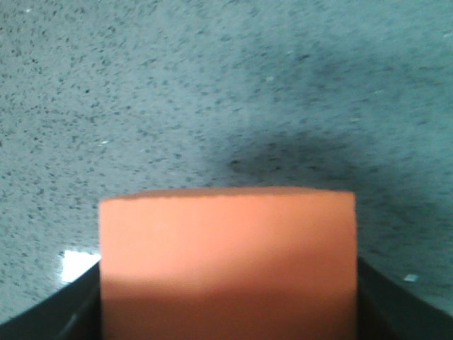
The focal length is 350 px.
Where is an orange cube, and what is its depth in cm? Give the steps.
Location: (228, 258)
Endpoints: (100, 263), (356, 263)
Apparent size = 356 - 100 = 256 px
Real size ≈ 5.7 cm
Distance = focal length · real size / apparent size = 350 · 5.7 / 256 = 7.8 cm
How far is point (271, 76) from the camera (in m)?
0.199
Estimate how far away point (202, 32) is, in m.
0.205
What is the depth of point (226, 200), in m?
0.078
